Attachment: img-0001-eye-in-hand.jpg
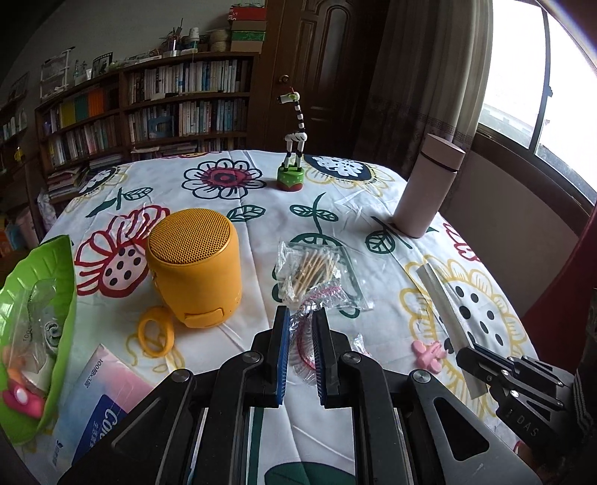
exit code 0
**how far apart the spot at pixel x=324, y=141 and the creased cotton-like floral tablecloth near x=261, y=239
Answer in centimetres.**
~156.5 centimetres

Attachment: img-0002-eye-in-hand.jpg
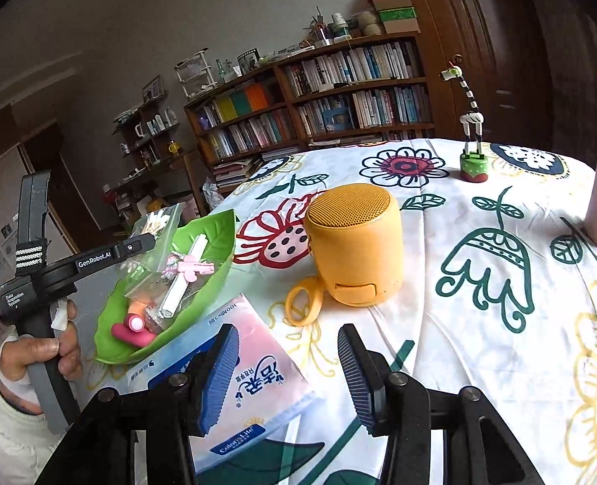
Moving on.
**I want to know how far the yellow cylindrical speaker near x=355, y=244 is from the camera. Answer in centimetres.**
~16.0 centimetres

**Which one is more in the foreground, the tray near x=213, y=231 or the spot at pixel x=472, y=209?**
the spot at pixel x=472, y=209

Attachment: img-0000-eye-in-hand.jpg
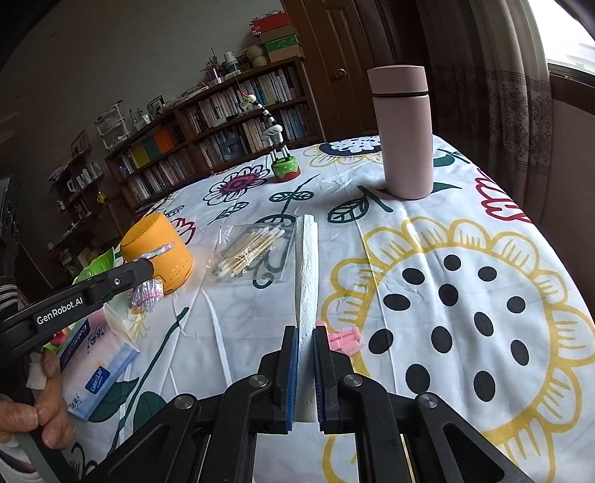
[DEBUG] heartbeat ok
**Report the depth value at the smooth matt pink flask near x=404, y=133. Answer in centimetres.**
~22.4 centimetres

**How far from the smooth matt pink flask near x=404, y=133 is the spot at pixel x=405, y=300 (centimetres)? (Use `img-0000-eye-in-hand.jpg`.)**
~17.4 centimetres

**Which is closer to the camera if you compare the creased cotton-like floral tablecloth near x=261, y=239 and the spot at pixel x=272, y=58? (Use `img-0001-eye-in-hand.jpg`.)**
the creased cotton-like floral tablecloth near x=261, y=239

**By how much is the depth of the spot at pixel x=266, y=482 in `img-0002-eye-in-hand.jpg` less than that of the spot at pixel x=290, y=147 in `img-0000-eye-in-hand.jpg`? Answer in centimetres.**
134.3 centimetres

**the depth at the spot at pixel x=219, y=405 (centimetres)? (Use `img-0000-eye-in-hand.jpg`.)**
~6.3 centimetres

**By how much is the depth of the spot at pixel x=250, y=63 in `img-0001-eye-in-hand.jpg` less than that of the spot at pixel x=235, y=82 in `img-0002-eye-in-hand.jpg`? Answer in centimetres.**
44.2 centimetres

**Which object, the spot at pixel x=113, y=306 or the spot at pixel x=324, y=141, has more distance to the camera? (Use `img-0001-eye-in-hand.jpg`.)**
the spot at pixel x=324, y=141

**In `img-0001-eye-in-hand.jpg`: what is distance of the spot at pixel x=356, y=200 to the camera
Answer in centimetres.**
~37.7 centimetres

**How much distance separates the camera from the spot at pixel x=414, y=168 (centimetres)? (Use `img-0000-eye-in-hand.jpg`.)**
~24.5 centimetres

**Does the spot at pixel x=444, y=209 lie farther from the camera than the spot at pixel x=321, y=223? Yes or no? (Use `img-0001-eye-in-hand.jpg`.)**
yes

